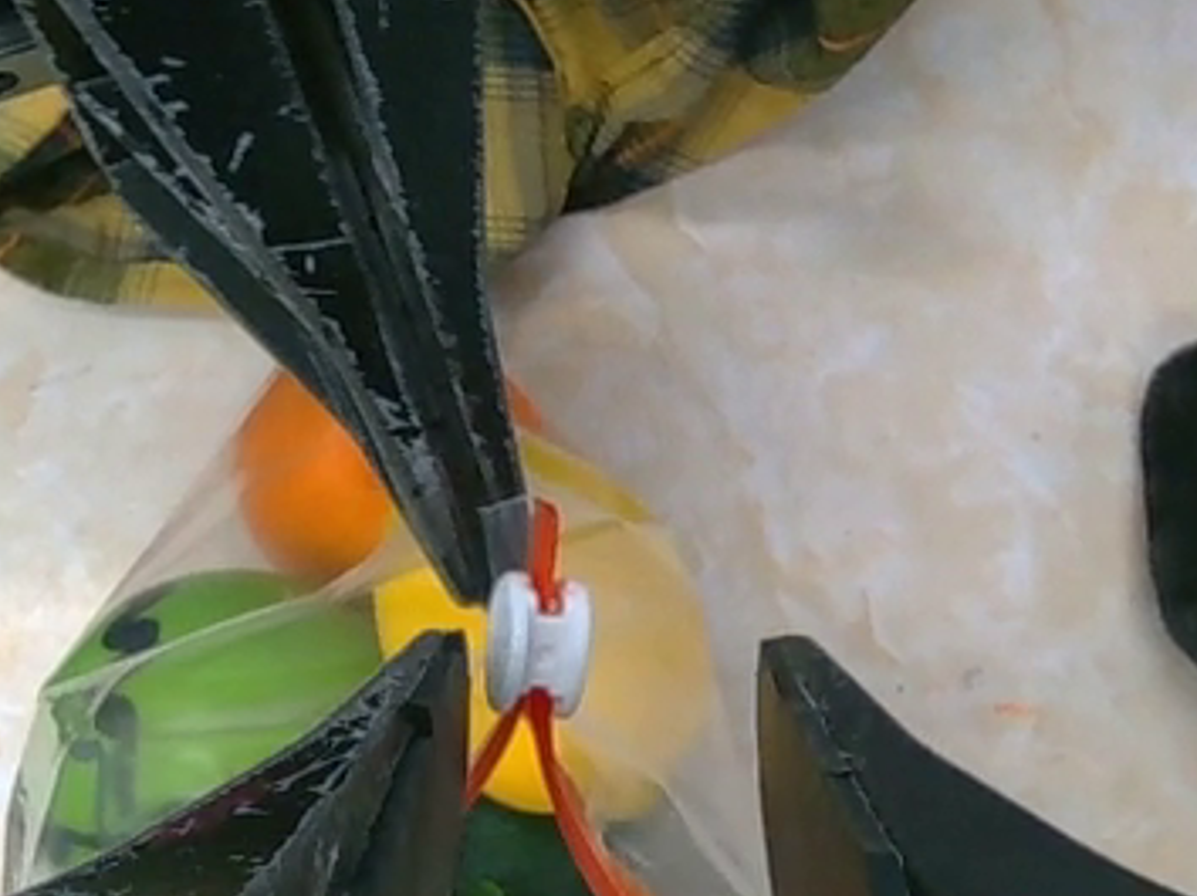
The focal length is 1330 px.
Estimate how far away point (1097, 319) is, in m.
0.451
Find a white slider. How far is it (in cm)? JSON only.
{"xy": [539, 647], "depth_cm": 14.0}
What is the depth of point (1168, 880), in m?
0.429
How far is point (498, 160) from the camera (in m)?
0.391
